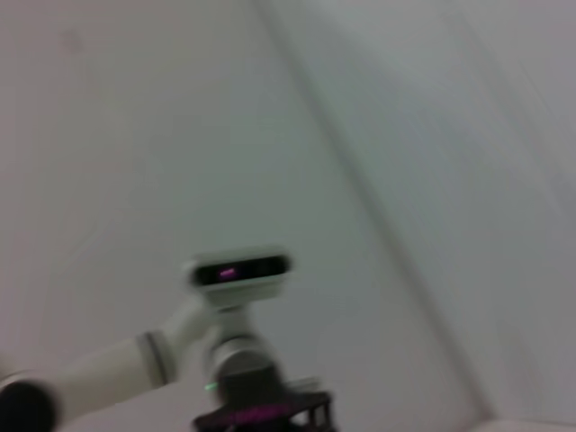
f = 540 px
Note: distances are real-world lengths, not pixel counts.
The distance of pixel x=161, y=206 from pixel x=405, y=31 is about four hundred thirty-seven millimetres.
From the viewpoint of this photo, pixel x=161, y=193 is eight hundred forty-seven millimetres away.
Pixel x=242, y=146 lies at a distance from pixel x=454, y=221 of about three hundred sixty millimetres.
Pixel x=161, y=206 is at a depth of eight hundred forty-four millimetres.
